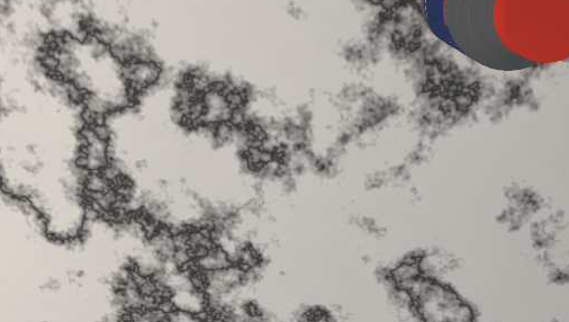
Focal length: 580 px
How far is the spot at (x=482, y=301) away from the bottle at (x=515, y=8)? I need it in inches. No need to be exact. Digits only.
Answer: 10
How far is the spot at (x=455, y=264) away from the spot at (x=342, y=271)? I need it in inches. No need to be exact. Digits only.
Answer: 3
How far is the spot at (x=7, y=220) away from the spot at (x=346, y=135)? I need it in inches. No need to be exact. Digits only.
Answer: 9
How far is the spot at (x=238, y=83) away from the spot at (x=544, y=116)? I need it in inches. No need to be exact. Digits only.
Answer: 7
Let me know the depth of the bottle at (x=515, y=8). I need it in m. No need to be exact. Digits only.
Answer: 0.18
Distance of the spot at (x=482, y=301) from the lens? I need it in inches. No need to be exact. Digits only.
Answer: 14
